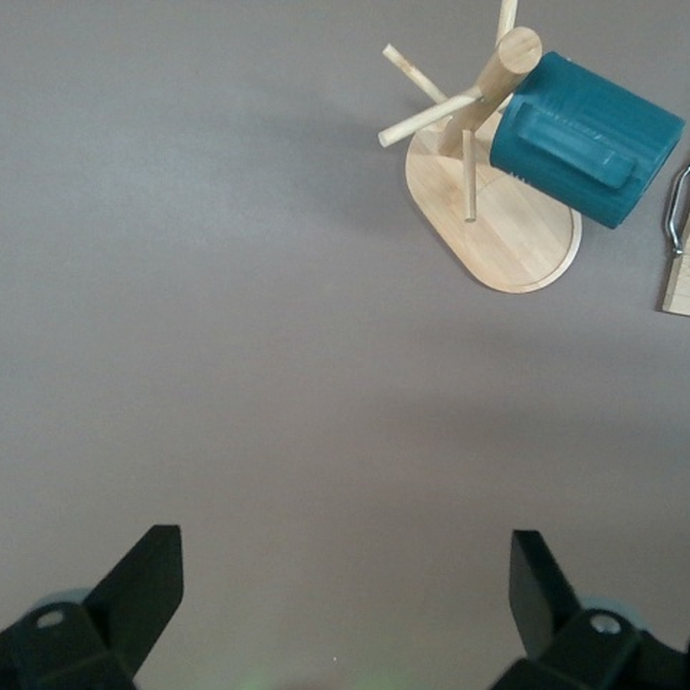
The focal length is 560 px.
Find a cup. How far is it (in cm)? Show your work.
Pixel: (587, 120)
Edge pixels: (510, 100), (653, 178)
Size in the image = sqrt((653 - 510)^2 + (178 - 100)^2) = 163 px
Actual size ≈ 9.8 cm
Distance from the camera = focal length * actual size / size in the image = 560 * 9.8 / 163 = 33.7 cm
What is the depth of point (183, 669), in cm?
69.0
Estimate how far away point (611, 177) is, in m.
0.322
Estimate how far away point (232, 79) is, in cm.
57.5
